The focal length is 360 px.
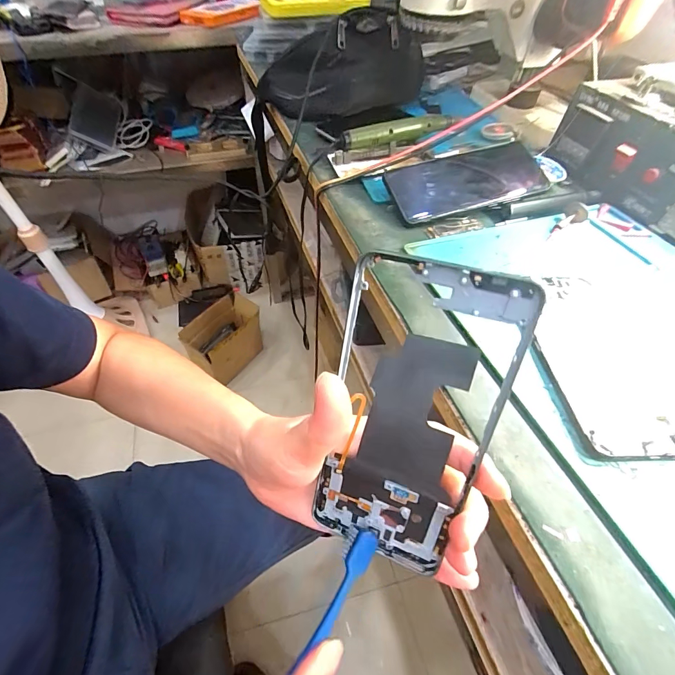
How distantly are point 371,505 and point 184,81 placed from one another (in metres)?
1.263

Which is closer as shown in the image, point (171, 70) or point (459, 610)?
point (459, 610)

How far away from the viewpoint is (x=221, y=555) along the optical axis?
1.382 ft

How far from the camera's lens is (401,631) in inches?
29.82

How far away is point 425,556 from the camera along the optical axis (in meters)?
0.202

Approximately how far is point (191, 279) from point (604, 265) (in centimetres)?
126.9

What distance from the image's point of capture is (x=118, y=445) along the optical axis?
1049 mm

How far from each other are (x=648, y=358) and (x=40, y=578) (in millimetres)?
485

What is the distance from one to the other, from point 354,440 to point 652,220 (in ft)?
1.295

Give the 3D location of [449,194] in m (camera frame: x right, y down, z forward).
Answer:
(0.119, -0.154, 0.409)

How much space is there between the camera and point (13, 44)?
65.9 centimetres

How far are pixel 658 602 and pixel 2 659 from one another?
0.388 metres

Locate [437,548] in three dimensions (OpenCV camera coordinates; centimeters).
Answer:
(5.3, 11.6, 19.8)

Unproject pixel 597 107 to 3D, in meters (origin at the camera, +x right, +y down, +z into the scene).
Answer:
(0.274, -0.244, 0.418)

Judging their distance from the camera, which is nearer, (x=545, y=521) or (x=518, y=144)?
(x=545, y=521)

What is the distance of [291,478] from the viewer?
190 mm

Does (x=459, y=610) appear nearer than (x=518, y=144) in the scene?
Yes

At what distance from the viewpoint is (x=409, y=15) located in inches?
17.13

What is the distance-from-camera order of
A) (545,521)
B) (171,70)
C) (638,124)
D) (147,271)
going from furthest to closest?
(147,271), (171,70), (638,124), (545,521)

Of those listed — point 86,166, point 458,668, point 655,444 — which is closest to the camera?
point 655,444

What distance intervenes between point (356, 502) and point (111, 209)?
168.1 cm

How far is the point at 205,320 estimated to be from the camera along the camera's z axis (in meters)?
1.139

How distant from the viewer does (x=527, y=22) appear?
0.471 metres
